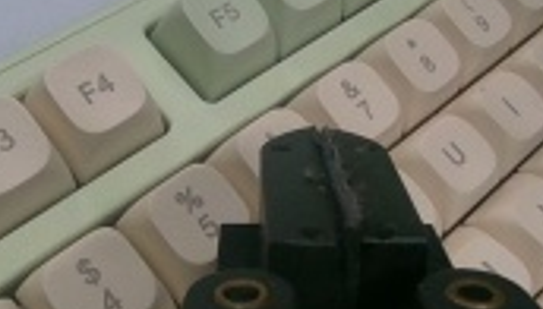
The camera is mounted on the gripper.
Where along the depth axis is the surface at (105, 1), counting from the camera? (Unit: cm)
I'd say 17.3cm.
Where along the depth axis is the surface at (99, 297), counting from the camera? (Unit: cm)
I'd say 9.7cm.
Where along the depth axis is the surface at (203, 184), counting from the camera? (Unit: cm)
I'd say 10.9cm.
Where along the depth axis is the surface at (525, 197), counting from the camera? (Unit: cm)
I'd say 12.8cm.
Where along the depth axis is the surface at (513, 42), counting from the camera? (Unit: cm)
I'd say 15.1cm.
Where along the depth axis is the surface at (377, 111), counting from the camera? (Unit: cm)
I'd say 12.6cm.
